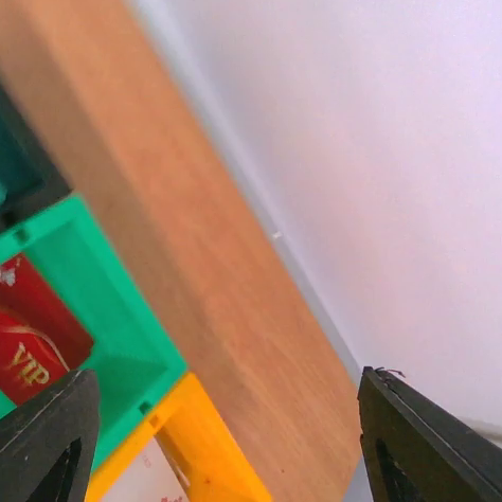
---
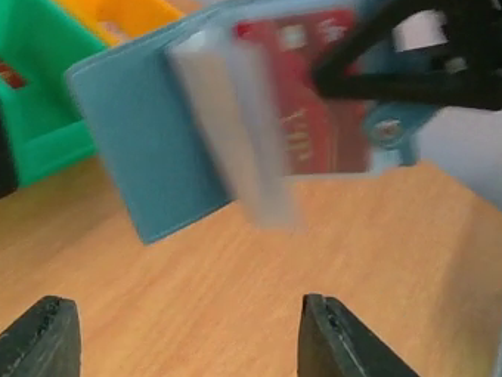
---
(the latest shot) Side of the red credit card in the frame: right.
